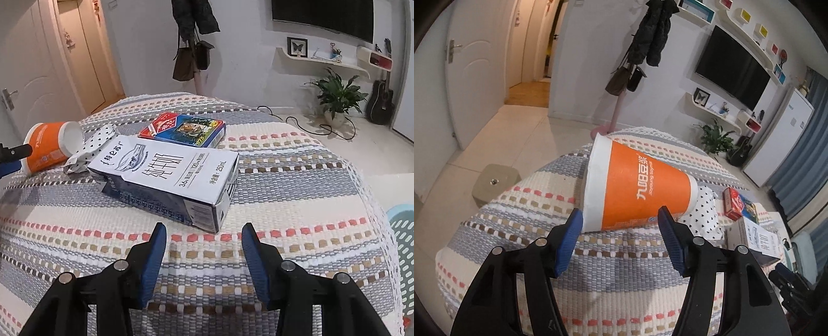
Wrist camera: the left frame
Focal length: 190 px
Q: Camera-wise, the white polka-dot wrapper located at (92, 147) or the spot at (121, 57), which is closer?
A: white polka-dot wrapper located at (92, 147)
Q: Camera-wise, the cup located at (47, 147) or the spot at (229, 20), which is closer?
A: cup located at (47, 147)
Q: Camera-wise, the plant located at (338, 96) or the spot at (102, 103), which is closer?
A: plant located at (338, 96)
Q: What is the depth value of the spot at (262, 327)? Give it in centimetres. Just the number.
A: 8.8
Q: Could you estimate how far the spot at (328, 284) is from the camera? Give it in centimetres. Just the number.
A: 5.9
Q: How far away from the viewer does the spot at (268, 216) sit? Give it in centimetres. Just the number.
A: 15.3
